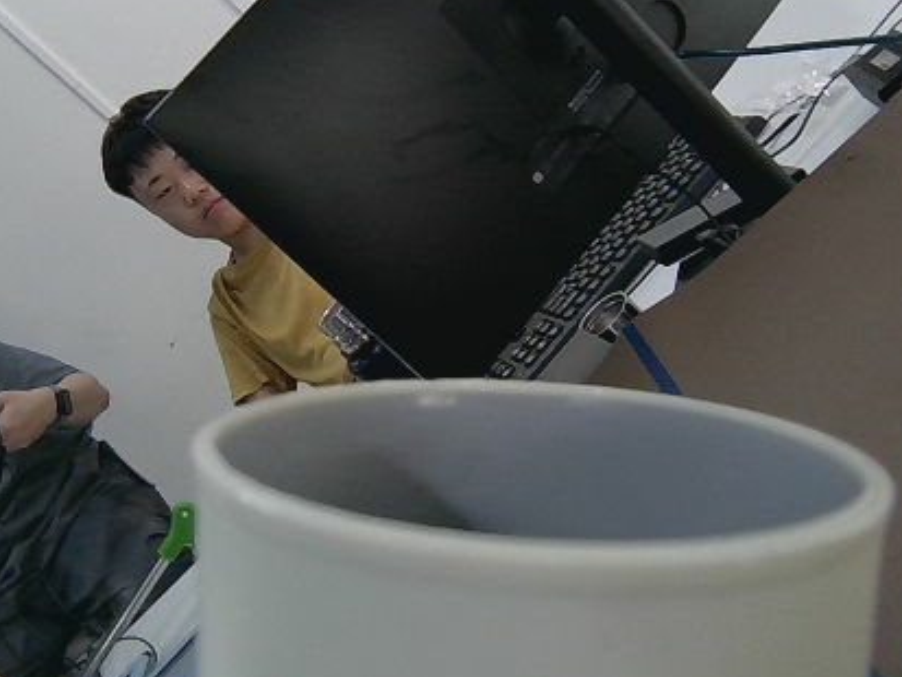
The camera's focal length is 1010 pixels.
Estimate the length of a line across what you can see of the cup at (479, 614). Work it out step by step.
Actual span ≈ 7.1 cm
Endpoints: (199, 614), (872, 614)
Span in the image = 872 − 199 = 673 px
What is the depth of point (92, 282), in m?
2.675
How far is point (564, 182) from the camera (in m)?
0.803
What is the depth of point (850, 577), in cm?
10.0
